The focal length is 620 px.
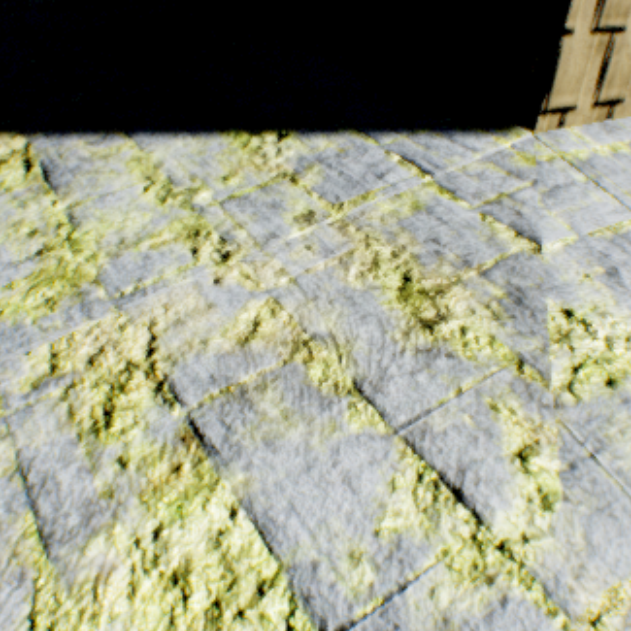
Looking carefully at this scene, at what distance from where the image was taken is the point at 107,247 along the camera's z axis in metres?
1.96

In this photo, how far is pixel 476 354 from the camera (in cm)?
152

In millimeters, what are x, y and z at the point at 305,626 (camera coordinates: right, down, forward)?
(-14, 522, 1115)

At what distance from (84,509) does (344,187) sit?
129 centimetres

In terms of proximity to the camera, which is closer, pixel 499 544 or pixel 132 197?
pixel 499 544

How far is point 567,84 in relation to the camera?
2.24 meters

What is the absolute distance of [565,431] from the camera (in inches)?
53.2

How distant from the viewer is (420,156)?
223 cm

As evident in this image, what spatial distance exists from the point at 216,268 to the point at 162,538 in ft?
2.70

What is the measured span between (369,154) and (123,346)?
116cm

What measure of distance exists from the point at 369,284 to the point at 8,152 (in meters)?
1.68

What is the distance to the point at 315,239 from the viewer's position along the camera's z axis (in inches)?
75.4

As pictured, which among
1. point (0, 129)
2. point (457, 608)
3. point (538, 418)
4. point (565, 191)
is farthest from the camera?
point (0, 129)

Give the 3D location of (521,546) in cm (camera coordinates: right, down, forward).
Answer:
(38, 42, 118)

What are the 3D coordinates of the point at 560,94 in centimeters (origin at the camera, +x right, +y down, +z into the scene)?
(93, -84, 225)

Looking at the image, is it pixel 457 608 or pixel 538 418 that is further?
pixel 538 418

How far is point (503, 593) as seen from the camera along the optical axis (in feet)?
3.68

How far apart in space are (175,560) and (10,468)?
1.48 feet

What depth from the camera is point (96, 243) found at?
1983 mm

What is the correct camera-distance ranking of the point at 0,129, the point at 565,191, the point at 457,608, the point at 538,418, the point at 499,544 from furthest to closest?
1. the point at 0,129
2. the point at 565,191
3. the point at 538,418
4. the point at 499,544
5. the point at 457,608

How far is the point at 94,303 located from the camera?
1769 mm

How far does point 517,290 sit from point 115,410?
1072 millimetres

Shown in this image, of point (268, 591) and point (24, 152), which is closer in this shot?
point (268, 591)
